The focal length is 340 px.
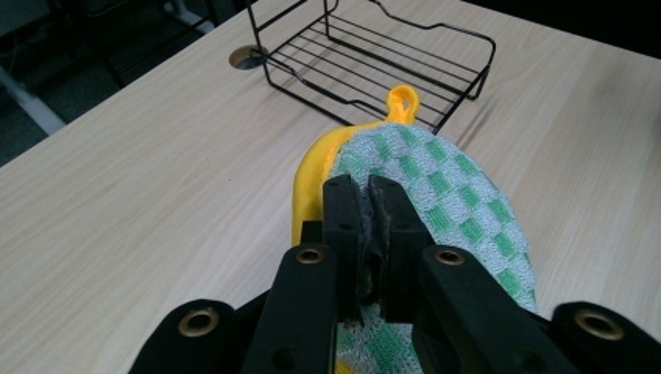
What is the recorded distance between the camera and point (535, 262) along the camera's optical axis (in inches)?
9.84

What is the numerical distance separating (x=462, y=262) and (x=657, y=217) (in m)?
0.300

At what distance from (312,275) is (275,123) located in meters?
0.297

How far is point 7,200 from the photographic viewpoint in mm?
312

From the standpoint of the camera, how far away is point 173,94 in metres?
0.381

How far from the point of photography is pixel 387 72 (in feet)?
1.248

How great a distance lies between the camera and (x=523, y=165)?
299 millimetres

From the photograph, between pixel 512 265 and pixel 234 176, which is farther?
pixel 234 176

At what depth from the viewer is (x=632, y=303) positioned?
0.230 m

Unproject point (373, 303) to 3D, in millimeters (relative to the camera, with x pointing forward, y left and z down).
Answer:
(88, -11, 30)

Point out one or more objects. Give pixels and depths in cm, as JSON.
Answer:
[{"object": "checked cloth", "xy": [459, 187], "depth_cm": 14.7}]

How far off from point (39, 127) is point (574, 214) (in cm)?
169.8

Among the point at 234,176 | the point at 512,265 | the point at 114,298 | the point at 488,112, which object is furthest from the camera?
the point at 488,112

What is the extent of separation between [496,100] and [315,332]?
357 millimetres

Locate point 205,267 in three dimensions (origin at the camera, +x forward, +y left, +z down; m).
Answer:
(0.266, 0.099, 0.063)

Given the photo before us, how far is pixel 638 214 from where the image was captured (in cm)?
26.7

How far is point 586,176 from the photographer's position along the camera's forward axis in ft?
0.945

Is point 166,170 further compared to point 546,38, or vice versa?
point 546,38
